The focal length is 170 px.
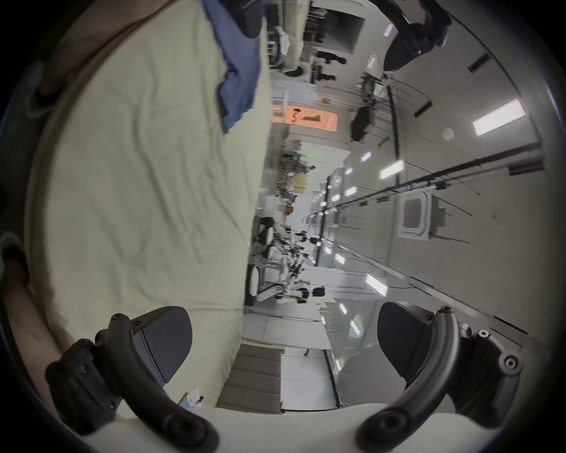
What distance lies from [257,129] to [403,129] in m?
7.968

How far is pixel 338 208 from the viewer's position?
8.953m

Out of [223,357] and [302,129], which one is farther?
[302,129]

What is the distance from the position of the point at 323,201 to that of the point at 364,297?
5.424 meters

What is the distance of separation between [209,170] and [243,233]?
0.527m

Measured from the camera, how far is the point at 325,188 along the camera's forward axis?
9112 millimetres

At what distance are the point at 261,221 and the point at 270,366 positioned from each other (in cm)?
347.7

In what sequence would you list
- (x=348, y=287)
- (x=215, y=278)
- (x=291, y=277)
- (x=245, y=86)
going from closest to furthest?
(x=245, y=86)
(x=215, y=278)
(x=291, y=277)
(x=348, y=287)

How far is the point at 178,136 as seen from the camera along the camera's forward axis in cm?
22.7

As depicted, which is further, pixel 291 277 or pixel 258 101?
pixel 291 277

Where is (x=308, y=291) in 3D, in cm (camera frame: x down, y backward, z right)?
(108.3, -265.1, 43.4)

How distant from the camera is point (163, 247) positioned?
0.255 metres

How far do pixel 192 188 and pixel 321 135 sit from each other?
26.189ft

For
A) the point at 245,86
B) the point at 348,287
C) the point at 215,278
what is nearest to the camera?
the point at 245,86

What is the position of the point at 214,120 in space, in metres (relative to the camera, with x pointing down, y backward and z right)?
(-0.252, -0.325, -0.162)

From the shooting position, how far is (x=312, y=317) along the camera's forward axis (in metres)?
3.561

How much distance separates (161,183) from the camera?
221 millimetres

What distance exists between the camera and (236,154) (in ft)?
1.754

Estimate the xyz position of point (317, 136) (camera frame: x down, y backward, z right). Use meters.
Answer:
(-4.135, -6.884, 1.609)

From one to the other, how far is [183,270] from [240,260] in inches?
23.52

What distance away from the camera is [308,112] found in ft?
22.694

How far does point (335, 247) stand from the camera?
901.9cm

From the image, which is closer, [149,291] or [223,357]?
[149,291]
